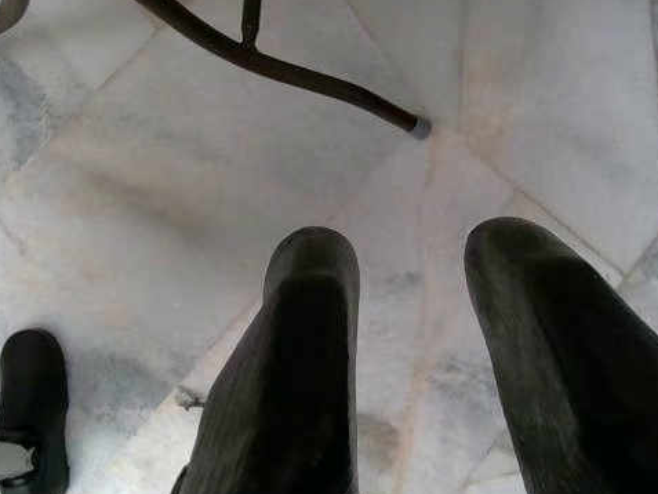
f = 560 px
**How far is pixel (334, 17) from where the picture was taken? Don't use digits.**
Sixty-nine centimetres.

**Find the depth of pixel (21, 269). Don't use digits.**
Sixty-six centimetres.

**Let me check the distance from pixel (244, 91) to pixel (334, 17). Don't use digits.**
Fifteen centimetres.

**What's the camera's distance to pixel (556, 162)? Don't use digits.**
Sixty-seven centimetres.

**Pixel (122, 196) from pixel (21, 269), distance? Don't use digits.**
Fourteen centimetres.

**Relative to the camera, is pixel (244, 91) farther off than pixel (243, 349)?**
Yes.

